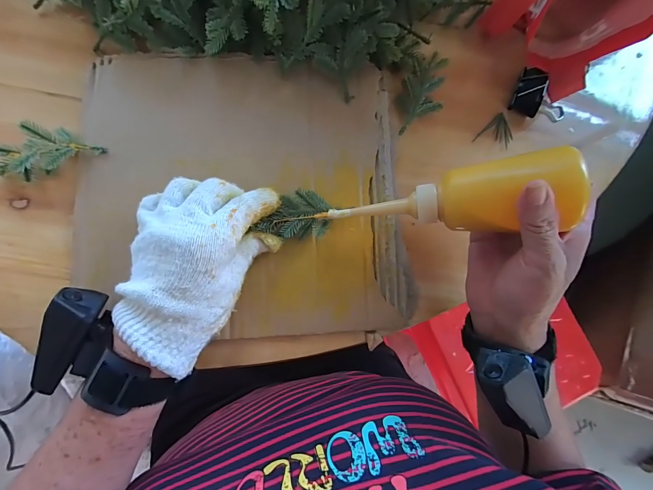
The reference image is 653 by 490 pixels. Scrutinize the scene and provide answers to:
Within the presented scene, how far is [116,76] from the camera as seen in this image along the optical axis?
0.281m

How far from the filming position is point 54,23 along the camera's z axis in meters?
0.289

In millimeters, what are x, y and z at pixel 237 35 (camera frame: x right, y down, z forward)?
(-74, -173, 259)

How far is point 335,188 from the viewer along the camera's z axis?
283 millimetres

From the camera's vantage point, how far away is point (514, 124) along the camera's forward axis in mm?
332

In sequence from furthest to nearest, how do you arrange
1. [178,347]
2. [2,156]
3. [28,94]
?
[28,94]
[2,156]
[178,347]

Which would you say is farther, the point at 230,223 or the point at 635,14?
the point at 635,14

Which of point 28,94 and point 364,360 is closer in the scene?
point 28,94

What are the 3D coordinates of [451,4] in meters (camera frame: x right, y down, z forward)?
(0.126, -0.242, 0.314)

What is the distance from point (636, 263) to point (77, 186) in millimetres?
1214

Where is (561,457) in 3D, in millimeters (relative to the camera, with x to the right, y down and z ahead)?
(196, 177, 261)

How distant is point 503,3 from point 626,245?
972 millimetres

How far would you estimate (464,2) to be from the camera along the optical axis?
30.5 cm

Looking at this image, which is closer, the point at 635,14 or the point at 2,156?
the point at 2,156

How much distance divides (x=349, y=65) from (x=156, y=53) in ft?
0.569

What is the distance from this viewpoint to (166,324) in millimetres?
198

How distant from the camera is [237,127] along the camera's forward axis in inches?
11.18

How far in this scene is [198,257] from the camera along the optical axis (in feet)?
0.649

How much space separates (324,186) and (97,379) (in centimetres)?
21.6

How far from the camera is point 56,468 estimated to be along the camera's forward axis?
198 mm

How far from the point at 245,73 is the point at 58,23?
18.1cm

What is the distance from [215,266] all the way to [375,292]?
0.142 m

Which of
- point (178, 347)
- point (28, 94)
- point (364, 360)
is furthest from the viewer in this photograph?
point (364, 360)
